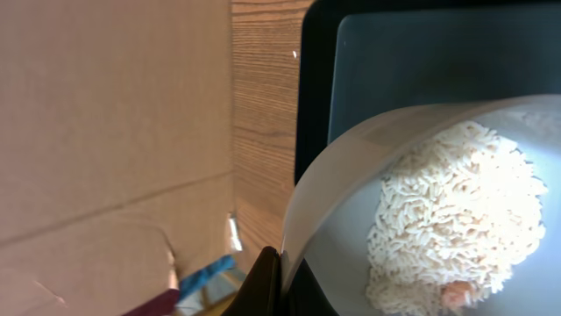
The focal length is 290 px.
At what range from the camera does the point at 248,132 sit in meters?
0.39

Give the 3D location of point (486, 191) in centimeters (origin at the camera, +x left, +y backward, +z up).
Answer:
(-7.9, -10.9, -1.3)

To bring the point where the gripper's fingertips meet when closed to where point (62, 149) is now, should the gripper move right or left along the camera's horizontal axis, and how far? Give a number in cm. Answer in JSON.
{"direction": "left", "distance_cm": 20.4}

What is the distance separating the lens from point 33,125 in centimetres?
24.5

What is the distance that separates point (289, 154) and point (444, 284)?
0.24m

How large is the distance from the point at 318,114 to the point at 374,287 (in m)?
0.18

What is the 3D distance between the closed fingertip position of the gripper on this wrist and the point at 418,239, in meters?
0.06

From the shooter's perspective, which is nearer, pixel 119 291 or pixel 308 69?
pixel 308 69

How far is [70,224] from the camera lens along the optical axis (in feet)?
0.94

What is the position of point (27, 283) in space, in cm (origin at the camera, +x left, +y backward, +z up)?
(24.3, -27.0, -11.9)

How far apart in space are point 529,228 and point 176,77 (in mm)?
334

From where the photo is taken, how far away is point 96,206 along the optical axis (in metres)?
0.30

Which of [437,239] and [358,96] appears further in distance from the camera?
[358,96]

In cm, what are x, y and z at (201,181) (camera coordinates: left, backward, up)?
(11.1, -39.3, -3.1)

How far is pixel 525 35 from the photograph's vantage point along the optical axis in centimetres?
17.4

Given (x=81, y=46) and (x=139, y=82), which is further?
(x=139, y=82)

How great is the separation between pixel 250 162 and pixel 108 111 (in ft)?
0.59

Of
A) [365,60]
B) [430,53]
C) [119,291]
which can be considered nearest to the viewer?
[430,53]

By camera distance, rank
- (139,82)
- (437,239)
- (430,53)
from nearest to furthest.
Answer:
(437,239) → (430,53) → (139,82)

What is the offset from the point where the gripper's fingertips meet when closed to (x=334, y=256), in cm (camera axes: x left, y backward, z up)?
(-2.2, -1.7, -0.5)

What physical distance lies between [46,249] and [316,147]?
0.28 m

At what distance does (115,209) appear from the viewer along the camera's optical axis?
31.5 centimetres

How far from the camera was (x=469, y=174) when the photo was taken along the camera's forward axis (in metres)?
0.11

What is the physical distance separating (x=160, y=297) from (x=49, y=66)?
308 millimetres

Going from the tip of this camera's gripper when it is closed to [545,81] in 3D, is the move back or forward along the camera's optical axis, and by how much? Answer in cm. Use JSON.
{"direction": "forward", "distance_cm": 7.7}

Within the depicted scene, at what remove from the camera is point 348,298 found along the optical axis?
0.12 meters

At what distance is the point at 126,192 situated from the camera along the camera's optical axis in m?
0.32
